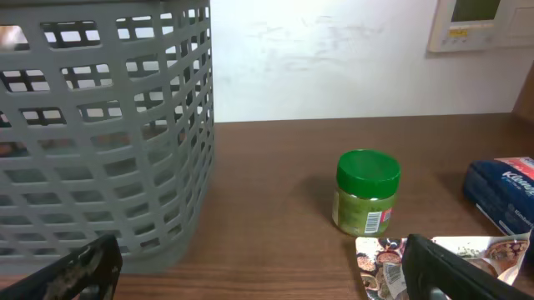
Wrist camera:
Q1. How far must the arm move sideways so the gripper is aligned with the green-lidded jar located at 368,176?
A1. 4.1 in right or so.

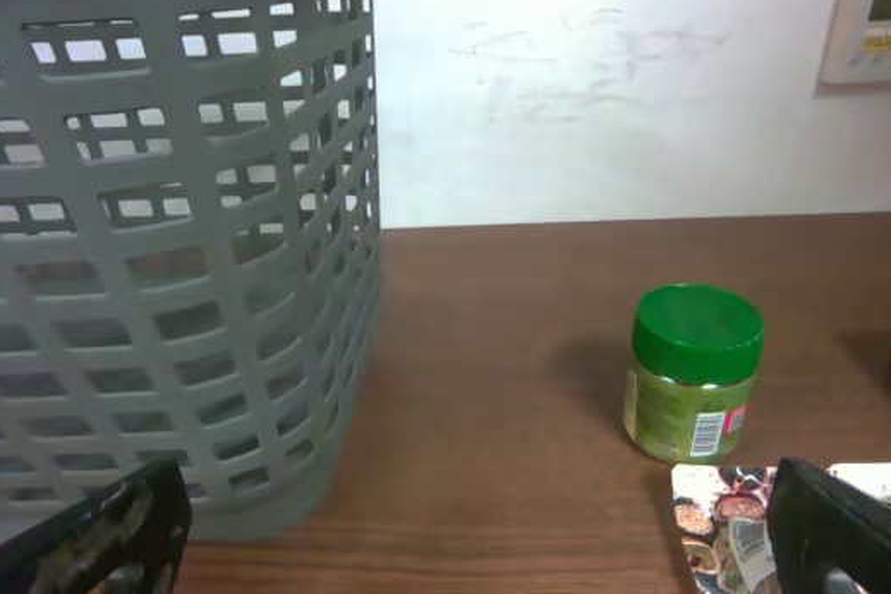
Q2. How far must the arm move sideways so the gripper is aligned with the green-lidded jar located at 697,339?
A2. 4.1 in right or so.

